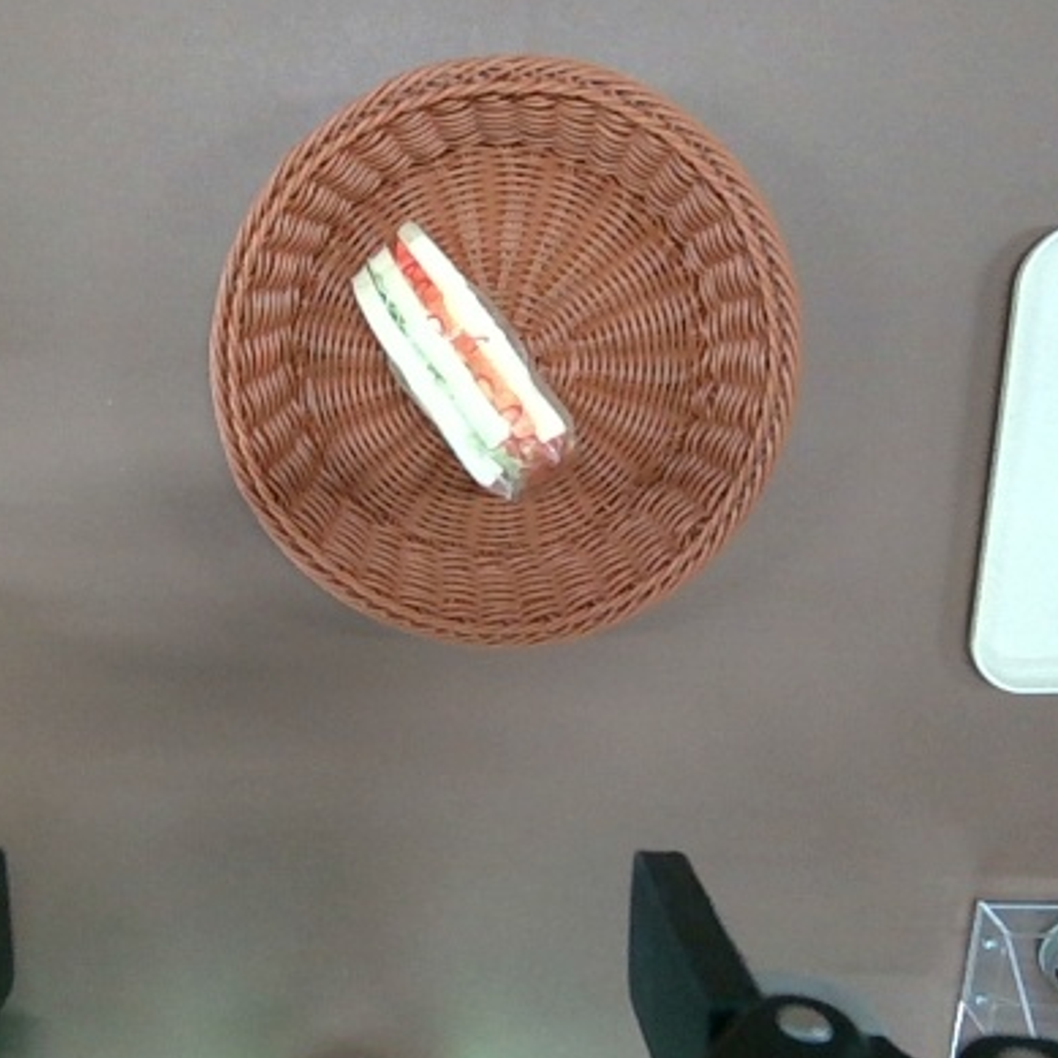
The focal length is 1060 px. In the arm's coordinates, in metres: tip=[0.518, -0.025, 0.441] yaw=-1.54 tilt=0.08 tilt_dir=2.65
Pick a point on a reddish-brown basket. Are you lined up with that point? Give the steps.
Reddish-brown basket: at (596, 213)
Spot straight below the gripper: (412, 438)
Gap right in the picture ≈ 0.097 m
Gap up in the picture ≈ 0.117 m
Picture right, in the arm's axes = (cos(yaw), sin(yaw)) = (cos(-1.54), sin(-1.54)) = (0.031, -1.000)
Picture up, in the arm's axes = (-sin(yaw), cos(yaw)) = (1.000, 0.031)
Move = gap right * picture right + gap up * picture up = 0.097 * (0.031, -1.000) + 0.117 * (1.000, 0.031) = (0.120, -0.093) m
New position = tip + move = (0.518, -0.025) + (0.120, -0.093) = (0.638, -0.118) m
Distance to move = sqrt(0.120^2 + (-0.093)^2) = 0.152 m
Lined up (within 0.02 m)? 0.152 >= 0.02, so no
